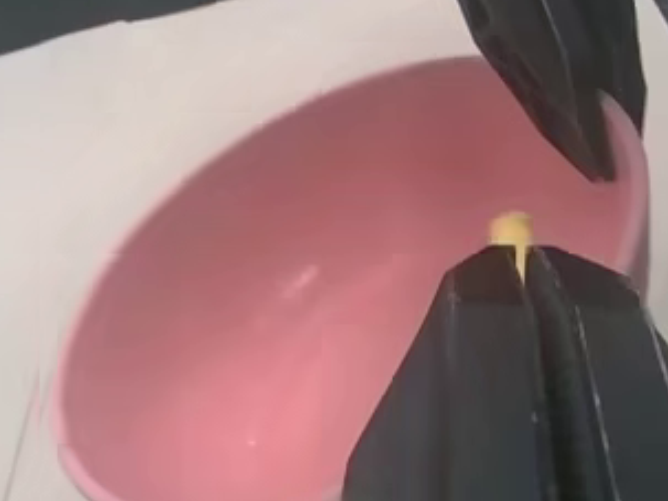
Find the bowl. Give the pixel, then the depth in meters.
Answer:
[265,329], 0.227 meters

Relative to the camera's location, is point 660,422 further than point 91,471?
No

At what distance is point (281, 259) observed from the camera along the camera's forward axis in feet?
0.76

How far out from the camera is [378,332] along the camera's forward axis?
0.21 metres

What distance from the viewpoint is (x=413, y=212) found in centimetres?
22.3

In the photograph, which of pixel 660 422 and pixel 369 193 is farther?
pixel 369 193

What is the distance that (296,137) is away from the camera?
0.23 metres

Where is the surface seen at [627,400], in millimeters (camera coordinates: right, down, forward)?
(22, 11, 64)

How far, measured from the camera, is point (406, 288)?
217 millimetres

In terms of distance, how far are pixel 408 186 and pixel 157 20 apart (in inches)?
24.04

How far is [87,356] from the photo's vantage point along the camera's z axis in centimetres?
20.2

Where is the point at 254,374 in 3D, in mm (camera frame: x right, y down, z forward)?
(-19, 30, 220)

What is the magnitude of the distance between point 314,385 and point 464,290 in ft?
0.46

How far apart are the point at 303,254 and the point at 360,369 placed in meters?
0.04

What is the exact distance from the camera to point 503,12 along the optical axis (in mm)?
179

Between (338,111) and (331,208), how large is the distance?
0.99 inches

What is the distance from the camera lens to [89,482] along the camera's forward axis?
16.0 centimetres
